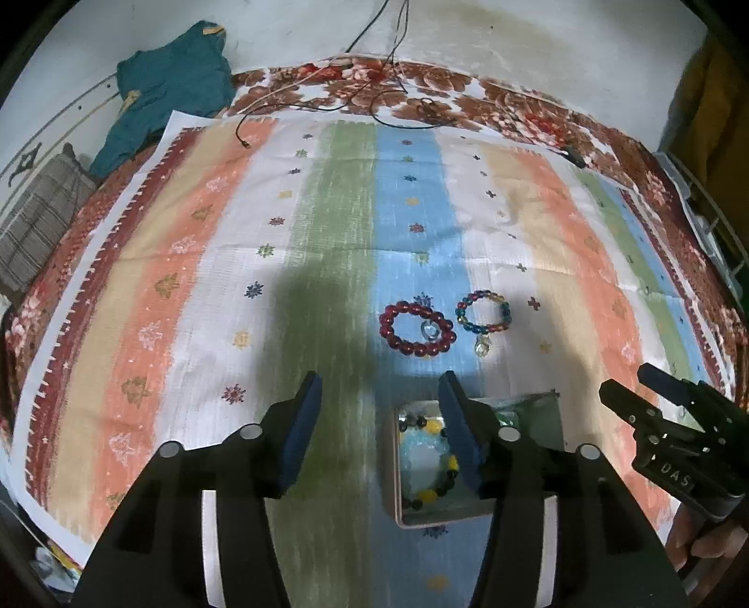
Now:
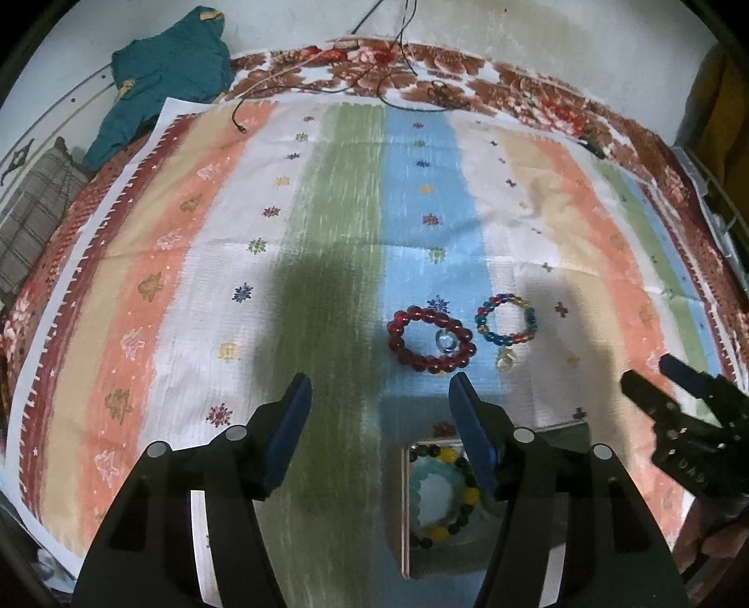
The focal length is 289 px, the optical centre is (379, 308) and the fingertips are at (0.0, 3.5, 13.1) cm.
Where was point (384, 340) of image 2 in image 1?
[376, 328]
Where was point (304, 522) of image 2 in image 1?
[308, 486]
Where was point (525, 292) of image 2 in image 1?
[501, 289]
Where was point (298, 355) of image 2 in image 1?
[303, 342]
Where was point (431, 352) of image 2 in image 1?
[417, 339]
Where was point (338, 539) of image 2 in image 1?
[339, 500]
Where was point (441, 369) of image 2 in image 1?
[426, 353]
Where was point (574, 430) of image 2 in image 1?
[544, 402]
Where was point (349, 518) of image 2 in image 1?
[348, 481]
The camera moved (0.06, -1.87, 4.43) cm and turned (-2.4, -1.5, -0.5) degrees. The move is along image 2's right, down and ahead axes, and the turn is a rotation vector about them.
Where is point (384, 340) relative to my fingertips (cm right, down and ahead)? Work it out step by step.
Same point in image 1: (376, 328)
Lens distortion: small
Corrected for the turn = (376, 328) rotated by (2.4, 1.5, 0.5) degrees = (383, 316)
Disparity in y = 316 - 340 = -24 px
Pixels from centre = 316 - 308 = 8 px
Depth = (focal length × move down - pixels from centre × move ahead) / disparity = (289 × (-1.87) - 8 × 4.43) / (-24) = (-540.43 - 35.44) / (-24) = -575.87 / (-24) = 24.0 cm
Right of the camera = (x - centre x) × depth / focal length = (384 - 379) × 24.0 / 289 = 0.4 cm
Down from the camera = (y - centre y) × depth / focal length = (340 - 308) × 24.0 / 289 = 2.7 cm
From the fingertips = (right, down, depth) - fingertips = (0.4, 2.7, 24.0) - (0.0, 3.5, 13.1) = (0.4, -0.8, 10.9) cm
Between the fingers? no
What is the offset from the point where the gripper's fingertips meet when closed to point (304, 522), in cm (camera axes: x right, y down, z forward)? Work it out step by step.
Same point in image 1: (308, 486)
Lens distortion: too large to triangulate
Estimated depth ≈ 16.3 cm
Right of the camera ≈ -5.5 cm
Down from the camera ≈ 15.7 cm
From the fingertips = (right, down, depth) - fingertips = (-5.5, 15.7, 16.3) - (0.0, 3.5, 13.1) = (-5.5, 12.2, 3.2) cm
Between the fingers? no
